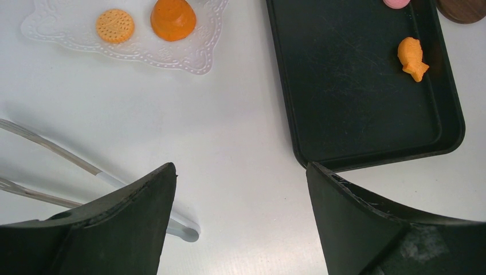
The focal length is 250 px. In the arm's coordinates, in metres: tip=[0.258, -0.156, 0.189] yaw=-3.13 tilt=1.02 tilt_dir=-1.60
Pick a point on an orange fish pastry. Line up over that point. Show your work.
Orange fish pastry: pixel (412, 57)
Spot straight below the gripper: (233, 170)
Gap right in the picture ≈ 0.254 m
Gap up in the picture ≈ 0.158 m
Picture right, in the arm's axes = (cos(yaw), sin(yaw)) = (cos(-3.13), sin(-3.13)) = (-1.000, -0.012)
Picture up, in the arm's axes = (-sin(yaw), cos(yaw)) = (0.012, -1.000)
Move = gap right · picture right + gap up · picture up = 0.254 · (-1.000, -0.012) + 0.158 · (0.012, -1.000) = (-0.252, -0.161) m
Goal = tip + move = (0.258, -0.156) + (-0.252, -0.161) = (0.006, -0.317) m
Length of the move = √((-0.252)² + (-0.161)²) = 0.299 m
Lined up already (within 0.02 m)? 0.299 ≥ 0.02, so no
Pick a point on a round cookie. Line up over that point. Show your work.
Round cookie: pixel (114, 26)
Spot straight below the gripper: (233, 170)
Gap right in the picture ≈ -0.159 m
Gap up in the picture ≈ 0.191 m
Picture right, in the arm's axes = (cos(yaw), sin(yaw)) = (cos(-3.13), sin(-3.13)) = (-1.000, -0.012)
Picture up, in the arm's axes = (-sin(yaw), cos(yaw)) = (0.012, -1.000)
Move = gap right · picture right + gap up · picture up = -0.159 · (-1.000, -0.012) + 0.191 · (0.012, -1.000) = (0.161, -0.189) m
Goal = tip + move = (0.258, -0.156) + (0.161, -0.189) = (0.419, -0.345) m
Length of the move = √(0.161² + (-0.189)²) = 0.248 m
Lined up already (within 0.02 m)? 0.248 ≥ 0.02, so no
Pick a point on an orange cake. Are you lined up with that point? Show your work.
Orange cake: pixel (173, 18)
Spot straight below the gripper: (233, 170)
Gap right in the picture ≈ -0.080 m
Gap up in the picture ≈ 0.198 m
Picture right, in the arm's axes = (cos(yaw), sin(yaw)) = (cos(-3.13), sin(-3.13)) = (-1.000, -0.012)
Picture up, in the arm's axes = (-sin(yaw), cos(yaw)) = (0.012, -1.000)
Move = gap right · picture right + gap up · picture up = -0.080 · (-1.000, -0.012) + 0.198 · (0.012, -1.000) = (0.082, -0.197) m
Goal = tip + move = (0.258, -0.156) + (0.082, -0.197) = (0.340, -0.353) m
Length of the move = √(0.082² + (-0.197)²) = 0.213 m
Lined up (within 0.02 m)? 0.213 ≥ 0.02, so no
